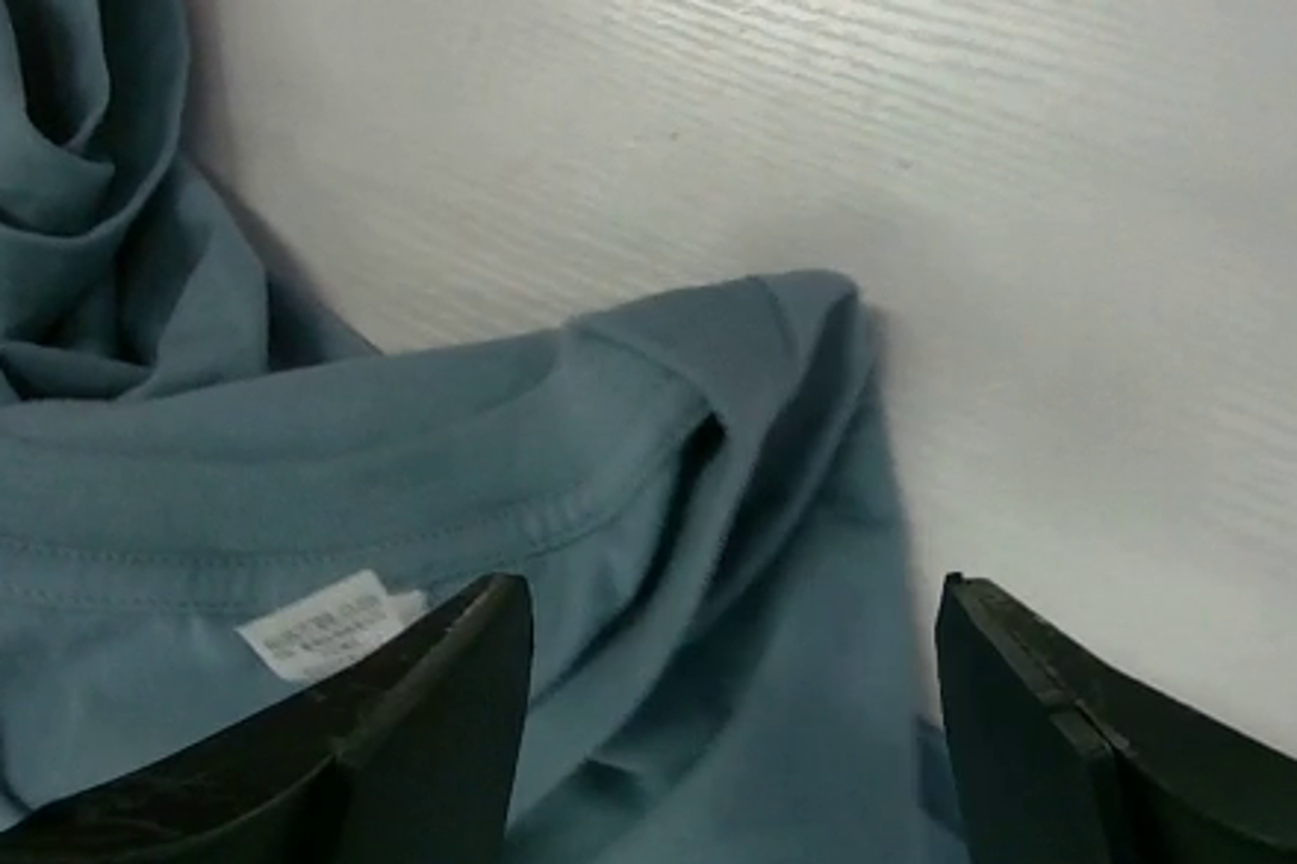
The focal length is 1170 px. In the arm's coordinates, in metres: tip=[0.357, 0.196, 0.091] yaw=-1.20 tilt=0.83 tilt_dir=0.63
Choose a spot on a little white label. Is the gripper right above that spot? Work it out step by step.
Little white label: pixel (316, 635)
Spot straight below the gripper: (847, 523)
Gap right in the image ≈ -0.086 m
Gap up in the image ≈ -0.017 m
Image right, in the arm's axes = (cos(yaw), sin(yaw)) = (cos(-1.20), sin(-1.20)) = (0.362, -0.932)
Image up, in the arm's axes = (-sin(yaw), cos(yaw)) = (0.932, 0.362)
Move = gap right × image right + gap up × image up = -0.086 × (0.362, -0.932) + (-0.017) × (0.932, 0.362) = (-0.047, 0.074) m
Goal = tip + move = (0.357, 0.196) + (-0.047, 0.074) = (0.310, 0.270) m
Distance to move = √((-0.047)² + 0.074²) = 0.088 m
Lined up (within 0.02 m)? 0.088 ≥ 0.02, so no
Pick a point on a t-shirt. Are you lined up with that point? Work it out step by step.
T-shirt: pixel (95, 443)
Spot straight below the gripper: (847, 523)
Gap right in the image ≈ -0.131 m
Gap up in the image ≈ 0.017 m
Image right, in the arm's axes = (cos(yaw), sin(yaw)) = (cos(-1.20), sin(-1.20)) = (0.362, -0.932)
Image up, in the arm's axes = (-sin(yaw), cos(yaw)) = (0.932, 0.362)
Move = gap right × image right + gap up × image up = -0.131 × (0.362, -0.932) + 0.017 × (0.932, 0.362) = (-0.032, 0.128) m
Goal = tip + move = (0.357, 0.196) + (-0.032, 0.128) = (0.325, 0.324) m
Distance to move = √((-0.032)² + 0.128²) = 0.132 m
Lined up (within 0.02 m)? 0.132 ≥ 0.02, so no
